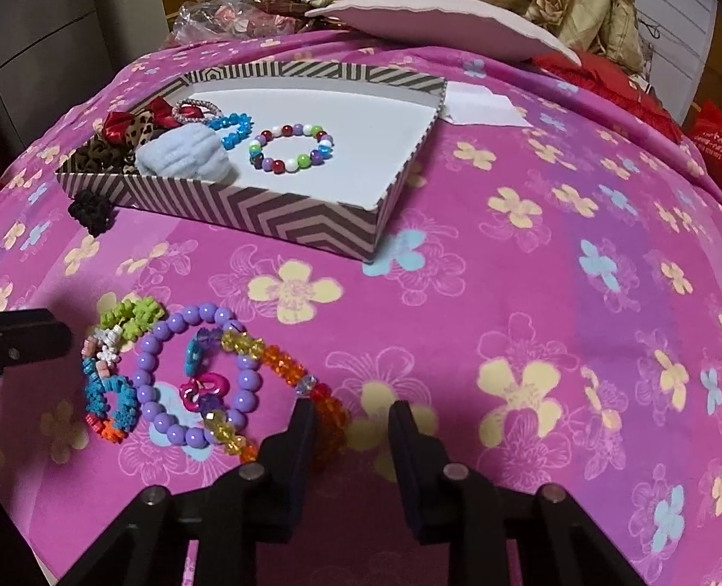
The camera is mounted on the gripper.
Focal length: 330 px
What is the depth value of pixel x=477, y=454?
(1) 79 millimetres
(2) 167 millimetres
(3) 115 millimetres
(3) 115 millimetres
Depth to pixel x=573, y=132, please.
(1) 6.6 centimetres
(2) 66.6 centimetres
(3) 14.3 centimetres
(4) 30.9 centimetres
(4) 30.9 centimetres
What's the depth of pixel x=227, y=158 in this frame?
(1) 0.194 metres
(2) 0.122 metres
(1) 0.194 metres
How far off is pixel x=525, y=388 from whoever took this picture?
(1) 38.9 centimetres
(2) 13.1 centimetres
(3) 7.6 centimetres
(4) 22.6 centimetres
(2) 13.1 centimetres
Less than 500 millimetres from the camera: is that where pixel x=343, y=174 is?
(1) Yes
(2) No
(1) Yes
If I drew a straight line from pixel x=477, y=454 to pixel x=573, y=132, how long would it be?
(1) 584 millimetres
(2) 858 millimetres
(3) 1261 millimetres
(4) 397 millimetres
(4) 397 millimetres
